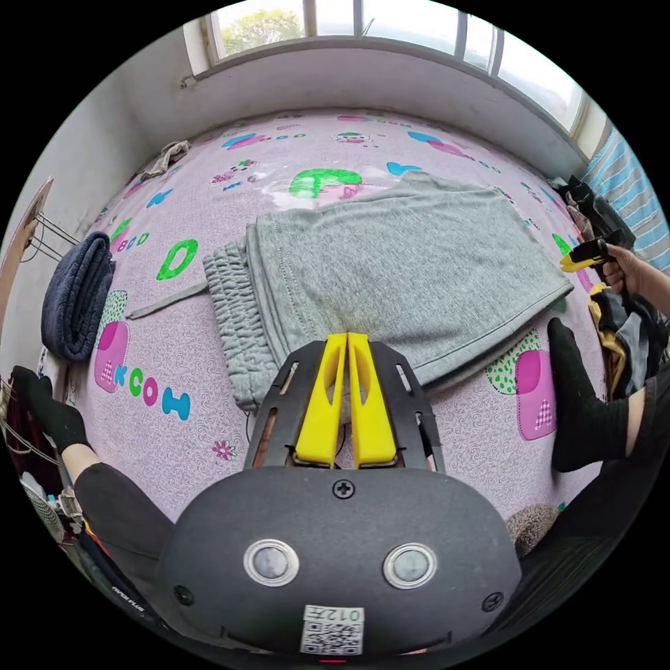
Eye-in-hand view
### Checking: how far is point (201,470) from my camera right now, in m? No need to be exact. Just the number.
0.15

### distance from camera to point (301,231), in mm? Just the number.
189

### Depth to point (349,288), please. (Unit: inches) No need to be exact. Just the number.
7

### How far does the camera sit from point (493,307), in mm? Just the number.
167

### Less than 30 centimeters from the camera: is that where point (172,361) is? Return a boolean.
true

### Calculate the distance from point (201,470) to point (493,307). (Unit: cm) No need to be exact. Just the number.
35

